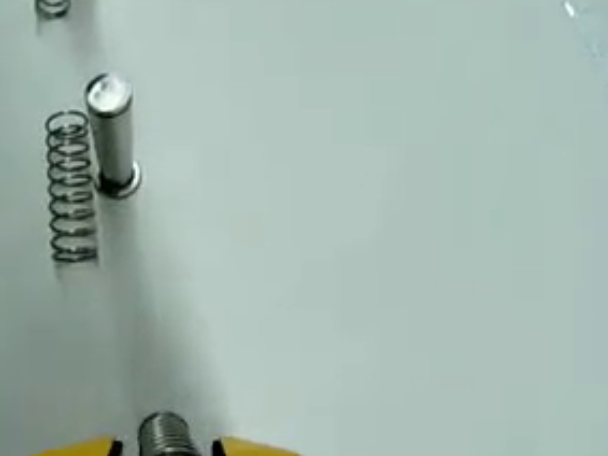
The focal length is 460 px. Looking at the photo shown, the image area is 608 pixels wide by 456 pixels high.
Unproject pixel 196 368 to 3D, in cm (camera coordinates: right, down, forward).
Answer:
(-3.4, 4.7, 14.2)

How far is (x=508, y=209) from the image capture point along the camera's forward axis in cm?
21.0

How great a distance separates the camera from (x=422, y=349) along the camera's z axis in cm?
17.4

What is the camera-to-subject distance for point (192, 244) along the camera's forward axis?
0.152 meters

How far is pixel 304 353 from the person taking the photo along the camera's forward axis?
0.156 meters

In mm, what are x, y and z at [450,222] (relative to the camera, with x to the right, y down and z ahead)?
(65, -2, 194)

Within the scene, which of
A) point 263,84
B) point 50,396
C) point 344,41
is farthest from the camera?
point 344,41

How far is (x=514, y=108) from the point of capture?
0.768ft

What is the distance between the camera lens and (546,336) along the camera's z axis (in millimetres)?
202

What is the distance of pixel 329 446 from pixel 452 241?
0.319ft

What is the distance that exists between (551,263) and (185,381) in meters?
0.188

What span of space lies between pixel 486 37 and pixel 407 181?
5.09 inches

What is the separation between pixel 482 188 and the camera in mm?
206

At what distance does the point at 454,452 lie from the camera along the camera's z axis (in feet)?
0.554

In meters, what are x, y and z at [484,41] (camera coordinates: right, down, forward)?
(0.115, -0.107, 0.242)

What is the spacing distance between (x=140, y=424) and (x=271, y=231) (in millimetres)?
81

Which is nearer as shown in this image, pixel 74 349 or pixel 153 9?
pixel 74 349

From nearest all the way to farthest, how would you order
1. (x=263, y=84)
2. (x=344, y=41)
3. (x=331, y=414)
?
(x=331, y=414)
(x=263, y=84)
(x=344, y=41)

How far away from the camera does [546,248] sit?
0.215 metres

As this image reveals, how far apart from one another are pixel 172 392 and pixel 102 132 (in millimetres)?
86

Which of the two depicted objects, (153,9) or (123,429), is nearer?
(123,429)

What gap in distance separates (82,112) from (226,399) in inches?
4.56

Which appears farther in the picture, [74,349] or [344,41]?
[344,41]
